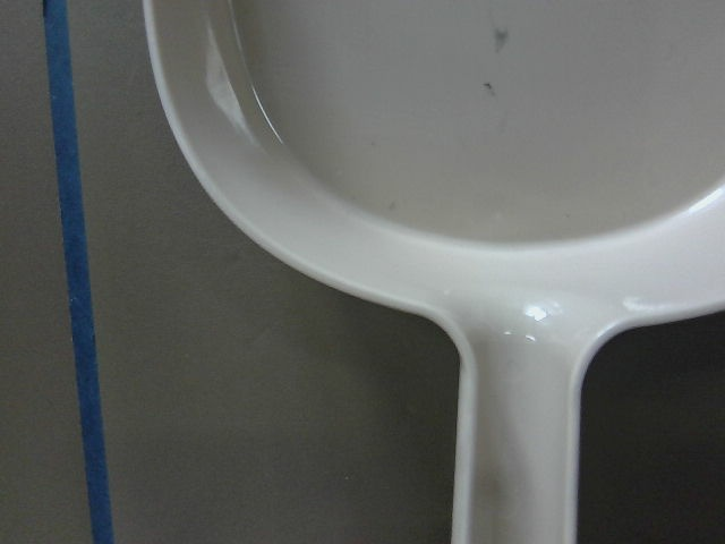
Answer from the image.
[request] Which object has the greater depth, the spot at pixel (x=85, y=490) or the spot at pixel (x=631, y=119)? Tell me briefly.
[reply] That's the spot at pixel (x=85, y=490).
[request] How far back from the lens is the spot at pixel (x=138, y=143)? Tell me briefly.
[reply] Around 20.3 centimetres.
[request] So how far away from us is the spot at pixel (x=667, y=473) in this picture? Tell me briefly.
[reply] Roughly 19.8 centimetres from the viewpoint.
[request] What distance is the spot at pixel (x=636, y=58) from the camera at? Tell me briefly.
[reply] Close to 17.7 centimetres.
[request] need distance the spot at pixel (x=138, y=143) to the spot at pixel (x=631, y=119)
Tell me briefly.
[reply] Best guess: 18.0 centimetres.
